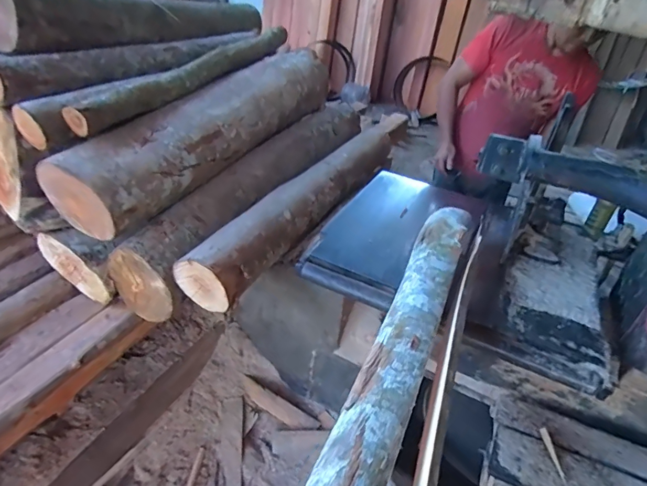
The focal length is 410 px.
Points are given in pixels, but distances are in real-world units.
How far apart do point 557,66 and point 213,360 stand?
5.324 ft

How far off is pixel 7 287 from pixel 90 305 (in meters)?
0.242

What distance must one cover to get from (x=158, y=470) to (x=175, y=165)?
981 millimetres

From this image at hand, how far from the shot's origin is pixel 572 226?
1405 millimetres

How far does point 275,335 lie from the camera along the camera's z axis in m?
1.528

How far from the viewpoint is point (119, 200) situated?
987 millimetres

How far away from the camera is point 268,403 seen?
154.4cm

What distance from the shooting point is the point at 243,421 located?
1495 millimetres

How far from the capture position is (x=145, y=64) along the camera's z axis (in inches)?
51.18

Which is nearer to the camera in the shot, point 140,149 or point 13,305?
point 140,149

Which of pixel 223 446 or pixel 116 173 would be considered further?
pixel 223 446

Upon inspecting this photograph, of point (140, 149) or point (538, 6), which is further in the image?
point (140, 149)

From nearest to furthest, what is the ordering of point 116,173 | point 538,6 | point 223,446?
point 538,6, point 116,173, point 223,446

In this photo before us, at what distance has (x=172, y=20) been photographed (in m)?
1.438

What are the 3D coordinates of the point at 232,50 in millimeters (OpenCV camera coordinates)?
(-328, -690, 1477)

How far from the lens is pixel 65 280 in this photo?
1.284 metres

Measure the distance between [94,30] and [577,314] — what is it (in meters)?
1.527

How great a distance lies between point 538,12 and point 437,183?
124.8 centimetres

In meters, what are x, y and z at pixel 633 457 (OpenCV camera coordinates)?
(0.757, 0.524, 1.006)

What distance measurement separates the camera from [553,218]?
122.0cm

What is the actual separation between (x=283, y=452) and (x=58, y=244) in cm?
100.5

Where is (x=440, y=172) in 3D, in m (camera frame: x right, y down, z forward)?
(0.487, -0.291, 1.709)

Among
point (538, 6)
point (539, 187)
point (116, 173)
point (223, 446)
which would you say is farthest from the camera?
point (223, 446)
